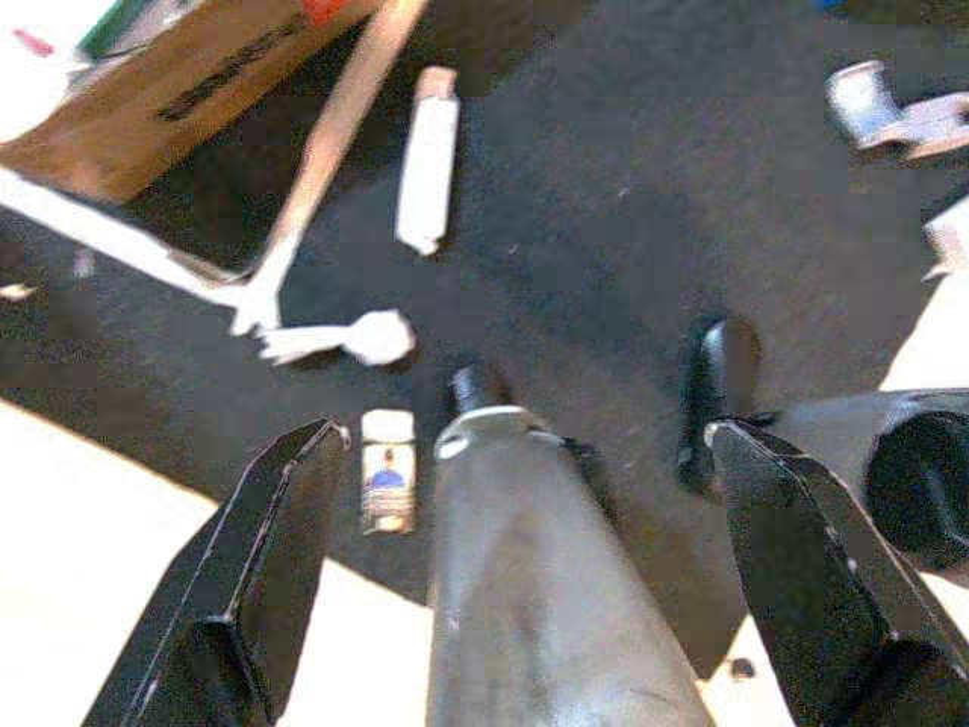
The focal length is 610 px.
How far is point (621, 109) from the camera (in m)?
0.622
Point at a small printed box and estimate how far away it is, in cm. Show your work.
Location: (385, 427)
Edge pixels: (389, 409), (389, 532)
Span in the image = 532 - 409 = 123 px
Physical span: about 12.5 cm
Distance from the camera = focal length * physical span / span in the image = 610 * 12.5 / 123 = 62.0 cm
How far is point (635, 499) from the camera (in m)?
0.661
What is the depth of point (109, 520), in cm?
61.8
